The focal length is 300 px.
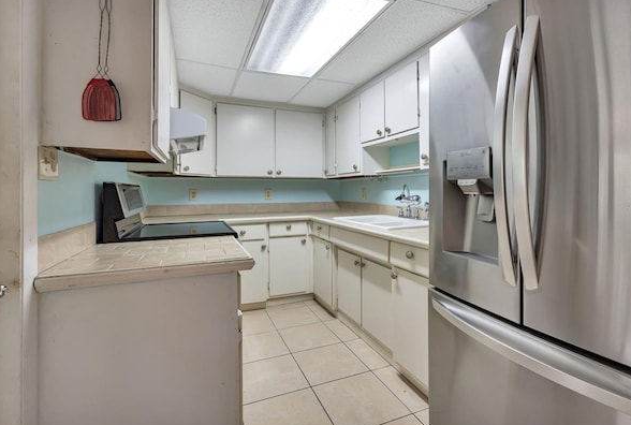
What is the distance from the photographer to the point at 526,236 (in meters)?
0.71

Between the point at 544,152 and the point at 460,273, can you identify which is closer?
the point at 544,152

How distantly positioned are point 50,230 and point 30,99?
1.33ft

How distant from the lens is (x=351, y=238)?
2.23 m

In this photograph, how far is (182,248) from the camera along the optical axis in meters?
1.30

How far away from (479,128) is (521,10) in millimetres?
309

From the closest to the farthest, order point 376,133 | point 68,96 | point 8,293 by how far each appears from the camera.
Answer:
1. point 8,293
2. point 68,96
3. point 376,133

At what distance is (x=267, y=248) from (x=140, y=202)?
47.3 inches

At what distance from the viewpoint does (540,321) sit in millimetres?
739

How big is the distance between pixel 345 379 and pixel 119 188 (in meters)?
1.64

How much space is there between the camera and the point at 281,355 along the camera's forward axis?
80.3 inches

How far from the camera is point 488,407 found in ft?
2.93

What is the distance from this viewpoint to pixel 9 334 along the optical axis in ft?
2.63

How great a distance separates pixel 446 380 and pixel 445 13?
1.79 meters

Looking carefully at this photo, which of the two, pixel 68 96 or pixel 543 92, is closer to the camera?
pixel 543 92

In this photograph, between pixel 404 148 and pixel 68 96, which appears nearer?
pixel 68 96

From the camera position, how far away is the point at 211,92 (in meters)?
2.84

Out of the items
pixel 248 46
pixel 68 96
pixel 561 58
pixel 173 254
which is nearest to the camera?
pixel 561 58

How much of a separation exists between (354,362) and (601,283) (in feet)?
5.28

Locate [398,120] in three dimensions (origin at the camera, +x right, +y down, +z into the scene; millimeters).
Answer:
(613, -675, 2153)

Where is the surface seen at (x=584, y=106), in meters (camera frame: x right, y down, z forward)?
(0.59, -0.23, 0.63)

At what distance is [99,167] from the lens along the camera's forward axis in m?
1.48

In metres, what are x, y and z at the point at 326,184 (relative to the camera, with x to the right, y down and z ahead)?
(0.14, -0.36, 3.69)
